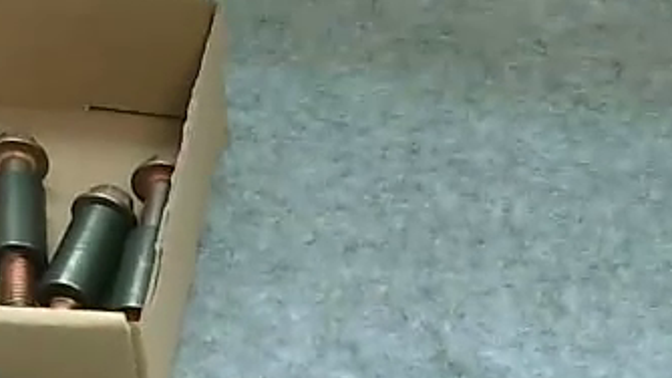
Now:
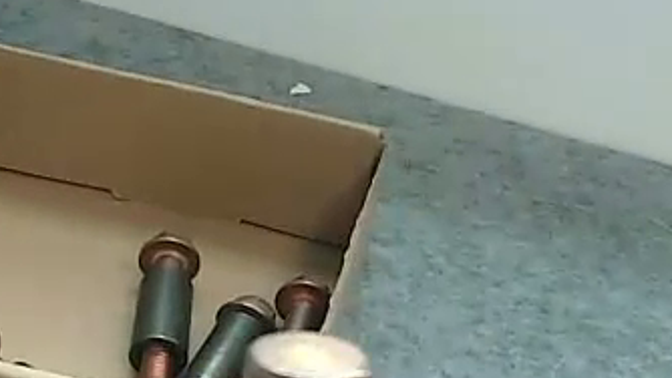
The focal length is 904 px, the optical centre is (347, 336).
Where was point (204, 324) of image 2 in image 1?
[59, 222]
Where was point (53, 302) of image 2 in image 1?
out of view
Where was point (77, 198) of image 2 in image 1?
out of view
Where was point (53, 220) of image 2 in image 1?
out of view
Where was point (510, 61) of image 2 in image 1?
out of view
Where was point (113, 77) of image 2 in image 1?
out of view
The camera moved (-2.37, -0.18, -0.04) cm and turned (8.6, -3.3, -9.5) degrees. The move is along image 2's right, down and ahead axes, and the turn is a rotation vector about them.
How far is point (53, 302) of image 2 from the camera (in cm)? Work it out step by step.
In image 1: out of view, so can't triangulate
Depth ≈ 30.5 cm
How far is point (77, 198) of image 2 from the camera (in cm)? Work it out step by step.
In image 1: out of view, so can't triangulate
Depth ≈ 35.1 cm
